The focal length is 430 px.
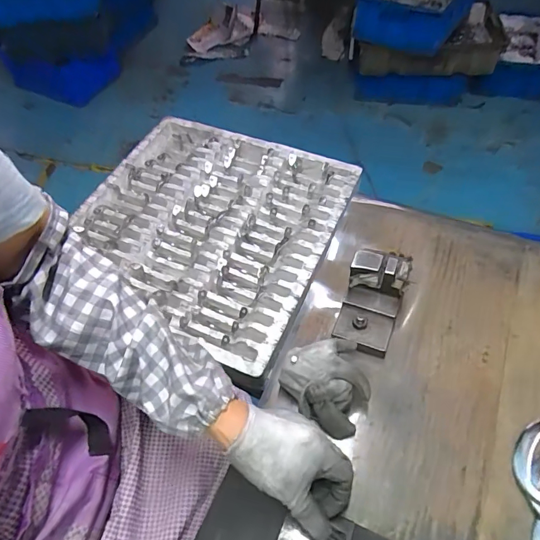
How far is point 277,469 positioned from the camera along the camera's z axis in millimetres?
353

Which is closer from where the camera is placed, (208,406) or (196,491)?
(208,406)

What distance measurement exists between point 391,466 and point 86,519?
0.303 metres

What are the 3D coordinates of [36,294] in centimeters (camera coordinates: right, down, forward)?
(-19.5, 2.0, 35.7)

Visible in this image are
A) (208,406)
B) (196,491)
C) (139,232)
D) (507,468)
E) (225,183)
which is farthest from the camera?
(225,183)

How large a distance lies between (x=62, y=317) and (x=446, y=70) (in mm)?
1947

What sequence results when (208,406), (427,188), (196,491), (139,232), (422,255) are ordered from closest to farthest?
1. (208,406)
2. (196,491)
3. (422,255)
4. (139,232)
5. (427,188)

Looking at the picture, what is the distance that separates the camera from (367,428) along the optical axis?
0.443 m

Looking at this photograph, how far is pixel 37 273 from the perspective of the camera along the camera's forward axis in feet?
1.166

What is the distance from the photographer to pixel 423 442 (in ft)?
1.417

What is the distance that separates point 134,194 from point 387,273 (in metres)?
0.736

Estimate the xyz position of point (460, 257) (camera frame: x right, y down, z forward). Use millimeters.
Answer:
(247, -16, 552)

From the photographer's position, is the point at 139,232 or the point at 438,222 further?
the point at 139,232

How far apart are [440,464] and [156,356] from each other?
296 millimetres

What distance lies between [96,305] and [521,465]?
427 mm

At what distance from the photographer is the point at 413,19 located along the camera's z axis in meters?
1.536

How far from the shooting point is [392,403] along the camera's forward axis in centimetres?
45.6

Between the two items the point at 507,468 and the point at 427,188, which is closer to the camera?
the point at 507,468

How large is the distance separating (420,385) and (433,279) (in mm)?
139

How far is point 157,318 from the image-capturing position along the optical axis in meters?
0.381

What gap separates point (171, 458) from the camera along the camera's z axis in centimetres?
48.5

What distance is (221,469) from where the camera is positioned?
50.5 cm

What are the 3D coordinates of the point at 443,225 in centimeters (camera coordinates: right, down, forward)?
(23.8, -6.2, 58.4)
